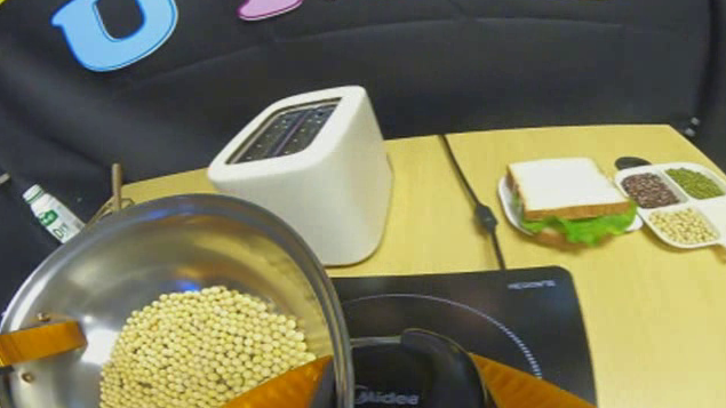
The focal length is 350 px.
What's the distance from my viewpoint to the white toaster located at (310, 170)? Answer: Approximately 254 mm.
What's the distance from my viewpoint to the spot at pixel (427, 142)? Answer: Approximately 497 mm.
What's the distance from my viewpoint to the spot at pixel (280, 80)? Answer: Approximately 549 mm.
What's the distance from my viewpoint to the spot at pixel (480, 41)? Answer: Approximately 467 mm.
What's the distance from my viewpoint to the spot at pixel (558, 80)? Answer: Approximately 490 mm.
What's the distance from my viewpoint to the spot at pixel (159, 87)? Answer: Approximately 545 mm.
